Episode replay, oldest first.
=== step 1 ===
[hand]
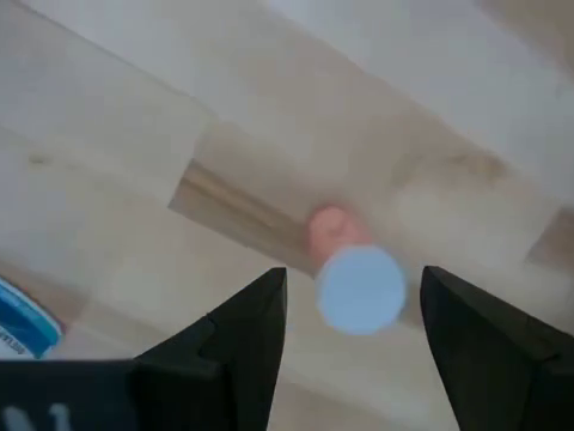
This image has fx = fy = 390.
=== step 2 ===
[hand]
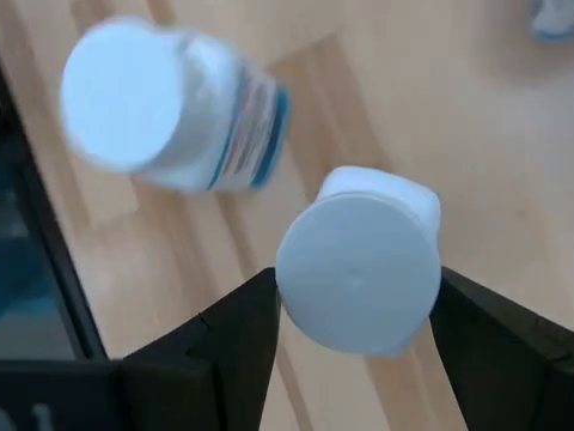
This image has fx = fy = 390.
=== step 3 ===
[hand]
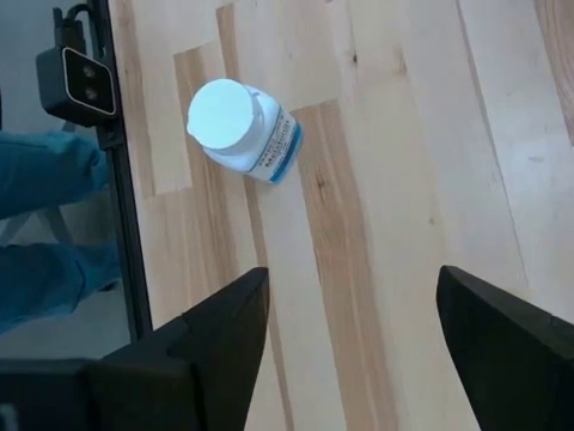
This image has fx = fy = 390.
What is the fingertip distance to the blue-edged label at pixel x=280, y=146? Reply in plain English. roughly 161 mm
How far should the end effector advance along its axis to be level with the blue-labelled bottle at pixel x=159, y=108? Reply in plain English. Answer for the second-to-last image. 9 mm forward.
